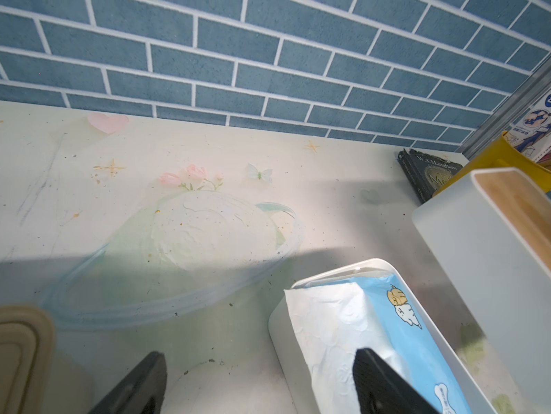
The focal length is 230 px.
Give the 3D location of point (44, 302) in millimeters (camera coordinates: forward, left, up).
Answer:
(173, 190, -73)

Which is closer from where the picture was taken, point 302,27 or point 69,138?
point 69,138

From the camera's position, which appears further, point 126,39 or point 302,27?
point 302,27

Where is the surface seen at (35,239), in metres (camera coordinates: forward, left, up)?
(0.201, 0.226, -0.028)

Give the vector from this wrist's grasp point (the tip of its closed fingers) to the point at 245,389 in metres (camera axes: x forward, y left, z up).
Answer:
(0.088, 0.019, -0.083)

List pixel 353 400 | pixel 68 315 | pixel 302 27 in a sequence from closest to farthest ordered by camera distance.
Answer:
1. pixel 353 400
2. pixel 68 315
3. pixel 302 27

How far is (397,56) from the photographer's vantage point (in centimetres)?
43.8

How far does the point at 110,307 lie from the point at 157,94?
1.026 ft

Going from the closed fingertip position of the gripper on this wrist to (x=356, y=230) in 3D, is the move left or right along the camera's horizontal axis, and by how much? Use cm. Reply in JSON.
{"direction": "right", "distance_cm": 12.1}

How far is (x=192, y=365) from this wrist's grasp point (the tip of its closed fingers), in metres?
0.125

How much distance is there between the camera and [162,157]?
1.035 feet

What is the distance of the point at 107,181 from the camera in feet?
0.869

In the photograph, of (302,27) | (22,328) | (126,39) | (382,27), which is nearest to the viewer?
(22,328)

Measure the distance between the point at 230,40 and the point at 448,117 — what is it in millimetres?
523

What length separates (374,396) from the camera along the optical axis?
0.076 m

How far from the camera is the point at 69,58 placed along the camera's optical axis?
1.010 ft

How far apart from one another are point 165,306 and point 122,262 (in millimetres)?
61

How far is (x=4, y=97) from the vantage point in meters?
0.312

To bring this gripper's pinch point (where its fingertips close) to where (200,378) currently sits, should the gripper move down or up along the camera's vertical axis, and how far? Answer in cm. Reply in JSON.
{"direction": "down", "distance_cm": 7.3}

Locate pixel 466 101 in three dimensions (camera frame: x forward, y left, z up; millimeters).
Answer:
(560, -421, 216)

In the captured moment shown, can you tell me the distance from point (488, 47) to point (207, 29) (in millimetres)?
510

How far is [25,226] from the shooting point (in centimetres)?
20.5

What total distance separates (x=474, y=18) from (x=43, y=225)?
669 mm

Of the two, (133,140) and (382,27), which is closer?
(133,140)

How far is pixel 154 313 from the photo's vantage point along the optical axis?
0.636 ft

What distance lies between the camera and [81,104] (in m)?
0.348

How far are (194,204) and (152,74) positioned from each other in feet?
0.701
